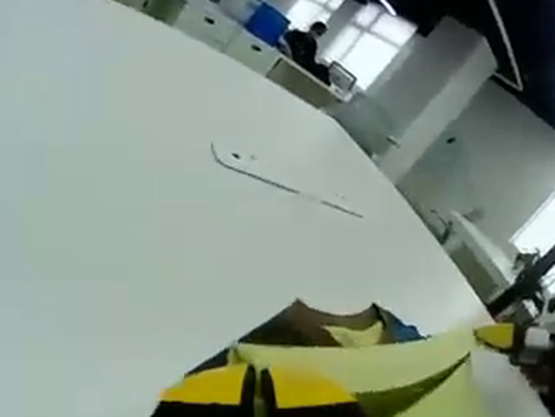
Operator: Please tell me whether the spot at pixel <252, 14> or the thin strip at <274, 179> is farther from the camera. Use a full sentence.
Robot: For the spot at pixel <252, 14> versus the thin strip at <274, 179>, the deeper object is the spot at pixel <252, 14>.
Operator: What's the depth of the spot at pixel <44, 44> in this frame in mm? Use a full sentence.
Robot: The depth of the spot at pixel <44, 44> is 315mm.
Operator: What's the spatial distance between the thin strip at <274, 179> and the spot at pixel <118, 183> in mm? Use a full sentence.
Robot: The distance separating the thin strip at <274, 179> and the spot at pixel <118, 183> is roughly 221mm.
